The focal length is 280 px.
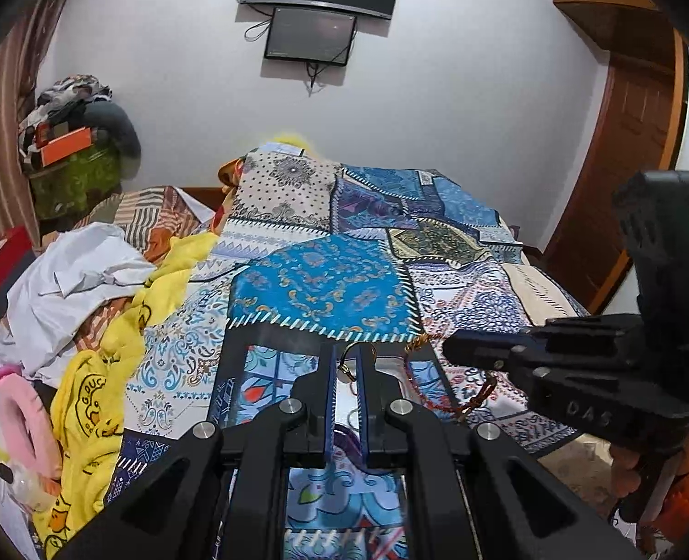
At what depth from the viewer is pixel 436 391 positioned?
24.0 cm

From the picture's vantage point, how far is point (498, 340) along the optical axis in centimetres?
13.3

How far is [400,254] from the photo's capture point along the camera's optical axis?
0.486 meters

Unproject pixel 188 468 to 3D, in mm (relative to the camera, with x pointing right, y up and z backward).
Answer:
(-39, -47, -51)

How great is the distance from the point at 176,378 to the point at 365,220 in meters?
0.545

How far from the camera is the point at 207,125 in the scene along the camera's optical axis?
117.8cm

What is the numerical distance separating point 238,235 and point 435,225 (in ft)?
1.351

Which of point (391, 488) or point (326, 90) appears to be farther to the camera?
point (326, 90)

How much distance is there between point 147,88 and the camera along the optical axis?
94.4 centimetres

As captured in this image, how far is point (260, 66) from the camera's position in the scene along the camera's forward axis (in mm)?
1037

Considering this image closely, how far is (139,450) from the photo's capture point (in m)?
0.177

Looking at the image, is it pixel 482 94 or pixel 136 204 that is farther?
pixel 482 94

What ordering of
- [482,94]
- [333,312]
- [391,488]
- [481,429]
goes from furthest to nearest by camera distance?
1. [482,94]
2. [333,312]
3. [391,488]
4. [481,429]

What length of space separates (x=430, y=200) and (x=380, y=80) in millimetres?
865

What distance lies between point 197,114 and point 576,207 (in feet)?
8.460

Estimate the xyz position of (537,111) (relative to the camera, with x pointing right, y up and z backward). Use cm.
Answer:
(126.0, 110.7, -127.4)

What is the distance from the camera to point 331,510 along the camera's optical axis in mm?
146

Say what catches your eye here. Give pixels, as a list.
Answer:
- wooden door (631, 137)
